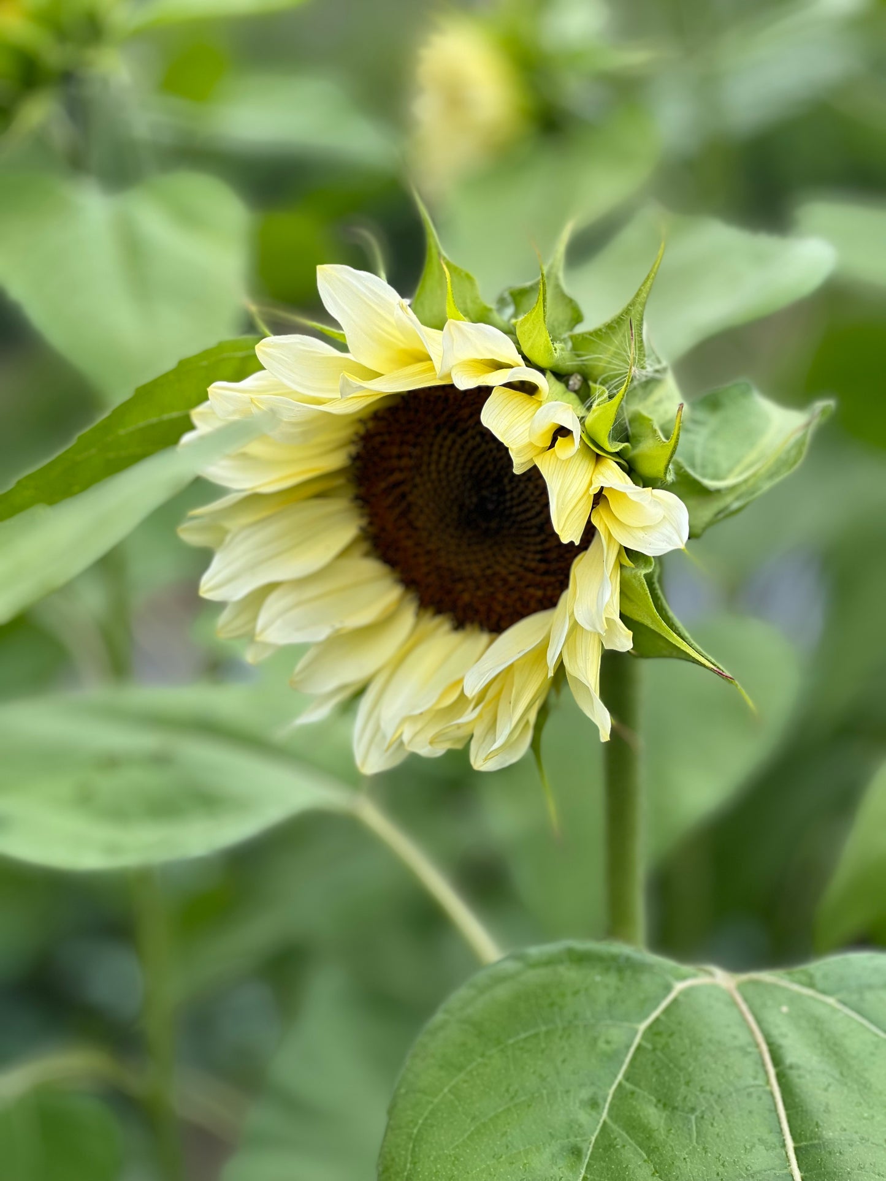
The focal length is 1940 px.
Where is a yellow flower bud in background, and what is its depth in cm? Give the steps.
Location: (463, 104)
Opposite edges: (442, 193), (477, 21)
Apparent span = sqrt((477 - 442)^2 + (193 - 21)^2) = 176 px
Actual span ≈ 8.4 cm
Distance = focal length * actual span / apparent span = 1940 * 8.4 / 176 = 92.6 cm
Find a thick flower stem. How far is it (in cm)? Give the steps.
Location: (624, 801)
Opposite edges: (619, 652), (628, 942)
Apparent span = sqrt((628 - 619)^2 + (942 - 652)^2) = 290 px
Actual span ≈ 8.0 cm
Distance = focal length * actual span / apparent span = 1940 * 8.0 / 290 = 53.5 cm
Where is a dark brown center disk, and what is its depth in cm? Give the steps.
Location: (457, 510)
Opposite edges: (386, 406), (531, 615)
Apparent span = sqrt((531 - 386)^2 + (615 - 406)^2) = 254 px
Actual span ≈ 7.0 cm
Distance = focal length * actual span / apparent span = 1940 * 7.0 / 254 = 53.5 cm
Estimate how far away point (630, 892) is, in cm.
54.7
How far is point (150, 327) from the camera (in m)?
0.66
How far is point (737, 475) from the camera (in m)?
0.50
